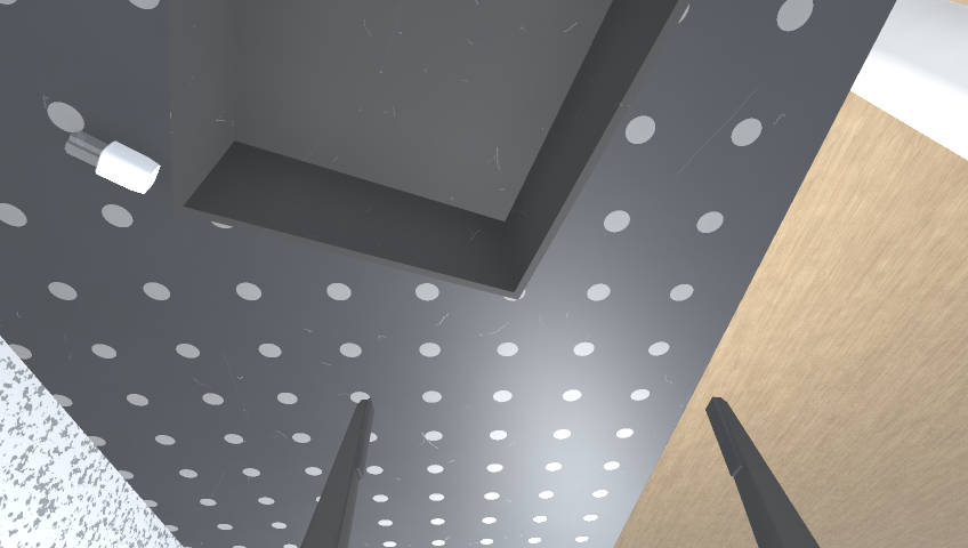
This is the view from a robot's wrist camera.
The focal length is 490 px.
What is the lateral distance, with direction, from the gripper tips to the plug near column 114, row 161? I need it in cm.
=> Left 20.0 cm
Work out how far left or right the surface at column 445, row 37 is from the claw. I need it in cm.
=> Left 3.2 cm
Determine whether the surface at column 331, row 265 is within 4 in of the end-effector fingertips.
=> No
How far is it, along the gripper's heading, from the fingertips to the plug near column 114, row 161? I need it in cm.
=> 14.8 cm
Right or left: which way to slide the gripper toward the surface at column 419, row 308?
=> Left
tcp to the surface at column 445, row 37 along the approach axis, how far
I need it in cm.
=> 16.8 cm
